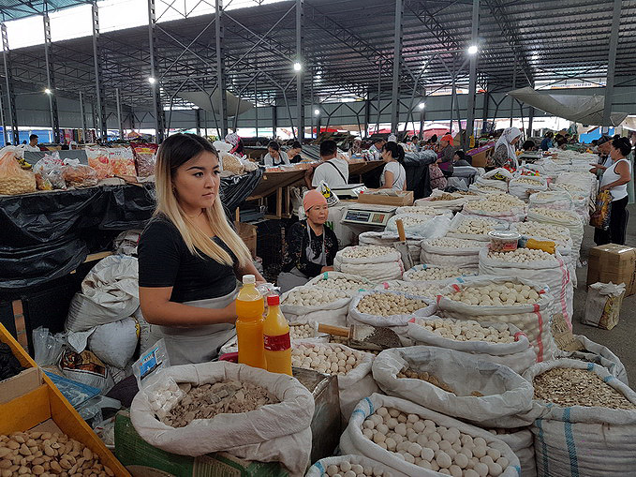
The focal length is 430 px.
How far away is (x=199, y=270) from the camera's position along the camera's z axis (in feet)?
5.17

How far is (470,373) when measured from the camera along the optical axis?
5.35 feet

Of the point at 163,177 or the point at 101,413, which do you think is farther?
the point at 101,413

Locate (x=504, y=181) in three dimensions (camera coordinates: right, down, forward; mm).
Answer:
(2603, -798, 6004)

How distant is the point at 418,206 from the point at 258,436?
357 cm

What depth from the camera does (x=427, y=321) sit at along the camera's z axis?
191 cm

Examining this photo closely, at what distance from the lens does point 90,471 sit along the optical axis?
46.3 inches

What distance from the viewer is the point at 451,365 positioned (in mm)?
1665

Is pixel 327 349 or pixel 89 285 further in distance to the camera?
pixel 89 285

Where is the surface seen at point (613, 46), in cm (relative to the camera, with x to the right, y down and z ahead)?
(669, -434, 971)

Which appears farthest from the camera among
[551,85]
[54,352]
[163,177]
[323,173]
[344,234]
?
[551,85]

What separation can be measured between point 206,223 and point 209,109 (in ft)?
49.2

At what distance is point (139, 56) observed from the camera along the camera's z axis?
18.8m

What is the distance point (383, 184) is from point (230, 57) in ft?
48.0

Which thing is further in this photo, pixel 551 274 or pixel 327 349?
pixel 551 274

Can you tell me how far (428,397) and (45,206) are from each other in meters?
2.95

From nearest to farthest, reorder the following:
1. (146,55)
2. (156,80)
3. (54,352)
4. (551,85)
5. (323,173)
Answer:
(54,352) < (323,173) < (156,80) < (146,55) < (551,85)

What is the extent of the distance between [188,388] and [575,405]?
4.33 ft

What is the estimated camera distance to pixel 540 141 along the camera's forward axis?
18344mm

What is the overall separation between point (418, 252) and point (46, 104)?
3250cm

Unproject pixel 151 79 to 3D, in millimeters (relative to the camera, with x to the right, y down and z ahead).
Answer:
(-4799, -4584, 12375)

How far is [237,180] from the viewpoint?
462 centimetres

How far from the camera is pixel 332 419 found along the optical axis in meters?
1.39
